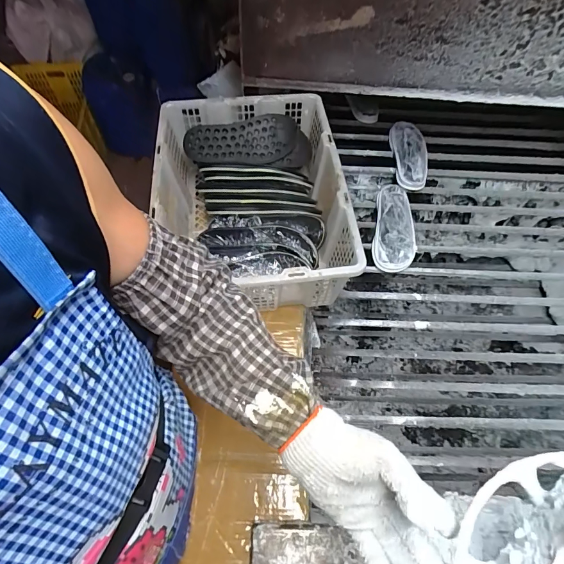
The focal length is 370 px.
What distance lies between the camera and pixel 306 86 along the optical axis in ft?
2.669

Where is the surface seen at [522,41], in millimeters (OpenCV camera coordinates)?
(488, -488, 744)

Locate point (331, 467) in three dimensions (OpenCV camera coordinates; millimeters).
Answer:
(45, 169, 333)

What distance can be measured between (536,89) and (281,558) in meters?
1.052

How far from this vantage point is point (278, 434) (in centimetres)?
35.7

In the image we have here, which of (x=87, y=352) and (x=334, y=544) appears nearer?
(x=87, y=352)

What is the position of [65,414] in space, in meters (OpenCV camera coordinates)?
(-0.135, 0.082, 0.229)

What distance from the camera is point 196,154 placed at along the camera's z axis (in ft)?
2.643

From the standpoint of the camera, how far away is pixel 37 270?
0.213 meters

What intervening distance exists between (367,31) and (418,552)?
33.55 inches

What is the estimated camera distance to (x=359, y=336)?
1151mm

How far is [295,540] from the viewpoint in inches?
20.24

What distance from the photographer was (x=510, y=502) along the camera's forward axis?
1.690ft

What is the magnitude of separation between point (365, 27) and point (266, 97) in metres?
0.238

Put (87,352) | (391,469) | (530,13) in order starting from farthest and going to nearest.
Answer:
(530,13) → (391,469) → (87,352)

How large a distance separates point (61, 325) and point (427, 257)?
3.944 ft

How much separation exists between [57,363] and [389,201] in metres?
0.816

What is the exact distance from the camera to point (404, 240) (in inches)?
33.44

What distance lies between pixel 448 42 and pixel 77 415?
90.8 centimetres

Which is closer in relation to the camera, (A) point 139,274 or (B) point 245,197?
(A) point 139,274

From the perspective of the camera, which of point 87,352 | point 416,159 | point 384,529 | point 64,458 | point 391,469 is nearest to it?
point 64,458

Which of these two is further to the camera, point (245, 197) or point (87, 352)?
point (245, 197)

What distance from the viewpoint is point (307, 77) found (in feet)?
2.727
